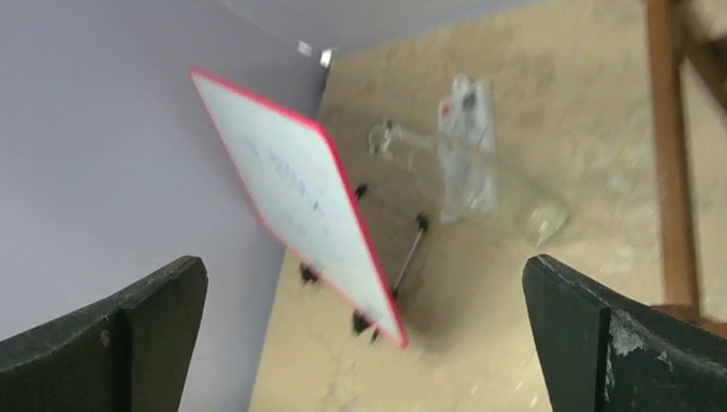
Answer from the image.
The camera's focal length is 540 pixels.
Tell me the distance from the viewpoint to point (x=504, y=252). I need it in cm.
approx. 60.9 cm

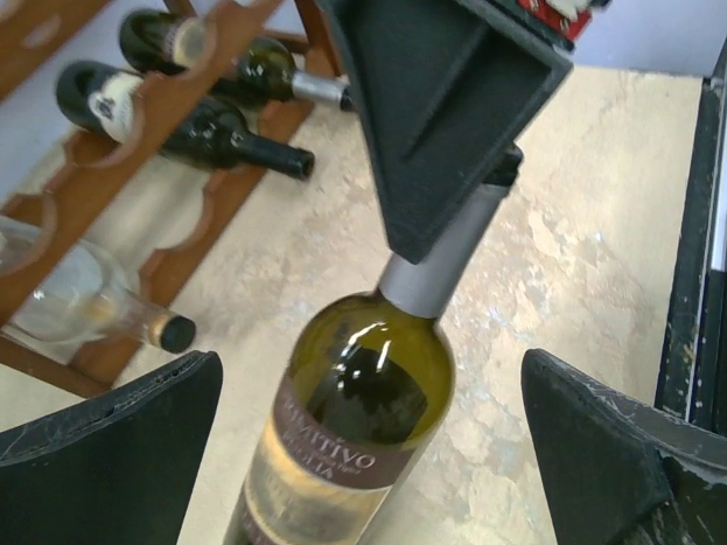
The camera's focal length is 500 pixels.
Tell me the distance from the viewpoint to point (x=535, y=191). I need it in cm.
approx. 44.0 cm

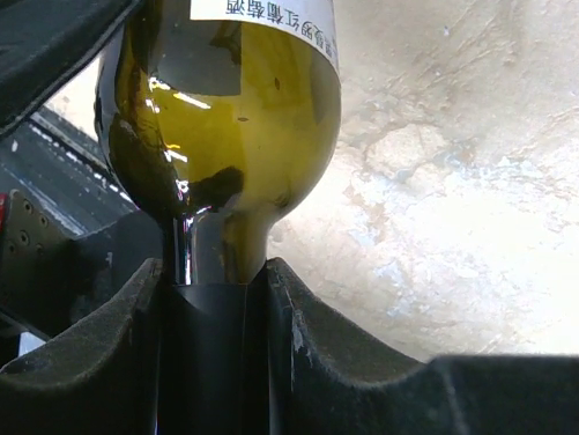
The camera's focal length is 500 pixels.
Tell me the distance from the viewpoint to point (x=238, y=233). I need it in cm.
approx. 12.7 cm

